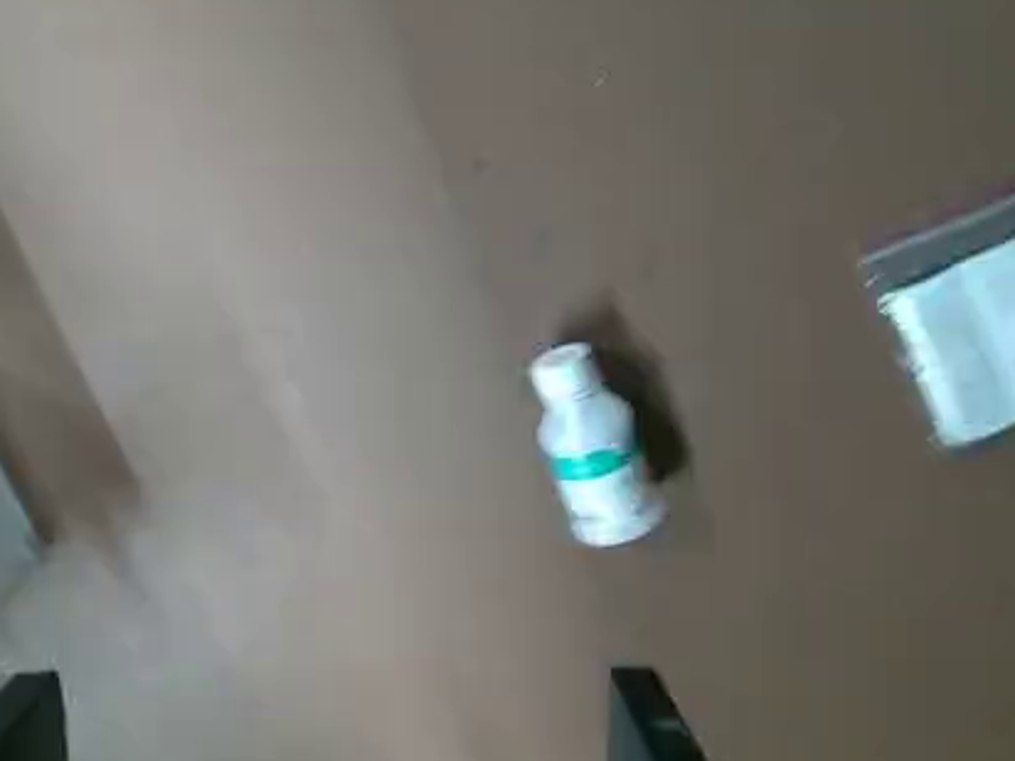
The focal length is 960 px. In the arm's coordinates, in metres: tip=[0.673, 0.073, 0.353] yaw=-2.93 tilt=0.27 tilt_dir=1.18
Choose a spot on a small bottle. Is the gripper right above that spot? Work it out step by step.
Small bottle: at (609, 496)
Going straight down, the gripper lands at: (488, 227)
Offset right in the image ≈ 0.066 m
Offset up in the image ≈ -0.126 m
Image right, in the arm's axes = (cos(yaw), sin(yaw)) = (cos(-2.93), sin(-2.93)) = (-0.978, -0.210)
Image up, in the arm's axes = (-sin(yaw), cos(yaw)) = (0.210, -0.978)
Move = offset right * image right + offset up * image up = 0.066 * (-0.978, -0.210) + (-0.126) * (0.210, -0.978) = (-0.091, 0.109) m
New position = tip + move = (0.673, 0.073) + (-0.091, 0.109) = (0.582, 0.182) m
Length of the move = sqrt((-0.091)^2 + 0.109^2) = 0.142 m
Lined up (within 0.02 m)? 0.142 >= 0.02, so no
